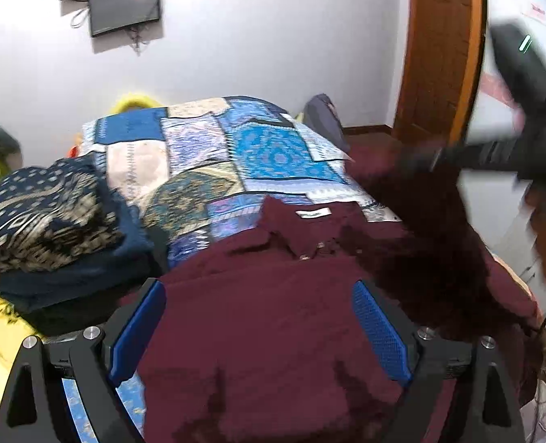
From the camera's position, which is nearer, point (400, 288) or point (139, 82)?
point (400, 288)

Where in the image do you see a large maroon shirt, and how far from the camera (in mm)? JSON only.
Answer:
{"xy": [270, 329], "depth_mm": 220}

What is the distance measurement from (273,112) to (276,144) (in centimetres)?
21.3

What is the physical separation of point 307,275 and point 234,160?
1.192 ft

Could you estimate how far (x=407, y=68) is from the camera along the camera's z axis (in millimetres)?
1544

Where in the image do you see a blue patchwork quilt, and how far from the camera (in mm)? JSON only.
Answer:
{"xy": [258, 147], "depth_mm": 591}

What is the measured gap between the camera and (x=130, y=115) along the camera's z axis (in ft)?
1.951

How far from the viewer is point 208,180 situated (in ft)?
1.494

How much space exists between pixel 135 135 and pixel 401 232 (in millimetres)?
651

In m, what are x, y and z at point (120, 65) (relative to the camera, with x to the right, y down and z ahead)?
(-0.789, -0.816, 0.932)

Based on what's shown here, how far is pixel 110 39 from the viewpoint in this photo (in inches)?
31.79

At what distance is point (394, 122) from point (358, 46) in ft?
2.548

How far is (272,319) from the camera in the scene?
231 mm

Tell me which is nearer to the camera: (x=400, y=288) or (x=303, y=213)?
(x=400, y=288)

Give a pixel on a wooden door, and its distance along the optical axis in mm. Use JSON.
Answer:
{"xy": [441, 46], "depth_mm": 1169}

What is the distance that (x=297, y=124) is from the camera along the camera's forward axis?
0.730 meters

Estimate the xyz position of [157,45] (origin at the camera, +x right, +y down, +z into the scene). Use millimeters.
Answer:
(-594, -923, 957)

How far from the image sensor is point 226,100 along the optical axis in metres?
0.753

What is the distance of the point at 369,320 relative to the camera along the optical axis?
9.3 cm

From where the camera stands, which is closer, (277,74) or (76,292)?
(76,292)
